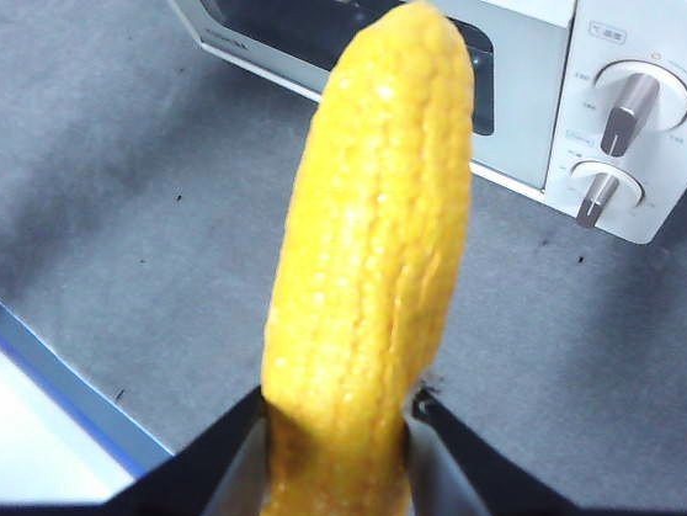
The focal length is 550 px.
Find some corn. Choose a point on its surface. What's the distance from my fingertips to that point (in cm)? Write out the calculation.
Where the fingertips would meet: pixel (339, 401), depth: about 13.4 cm
Corn: pixel (372, 282), depth: about 10.6 cm
Forward = object depth - fingertip depth = 10.6 - 13.4 = -2.8 cm
Right of the fingertips: about 0.6 cm
Down from the fingertips: about -2.8 cm
Straight-line distance = sqrt(forward^2 + right^2 + down^2) = sqrt((-2.8)^2 + 0.6^2 + (-2.8)^2) = 4.0 cm
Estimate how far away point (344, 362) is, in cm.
10.9
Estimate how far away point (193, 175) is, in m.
0.448
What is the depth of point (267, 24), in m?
0.357
